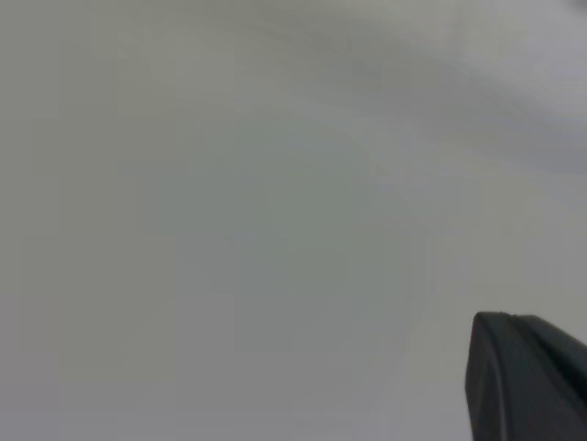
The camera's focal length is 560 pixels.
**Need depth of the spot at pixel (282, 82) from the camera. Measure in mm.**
I'd estimate 459 mm.

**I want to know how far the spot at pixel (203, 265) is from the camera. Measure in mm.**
Maybe 431 mm.

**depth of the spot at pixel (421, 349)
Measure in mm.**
Estimated at 486 mm.

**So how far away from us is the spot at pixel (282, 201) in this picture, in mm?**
It's 453 mm away.

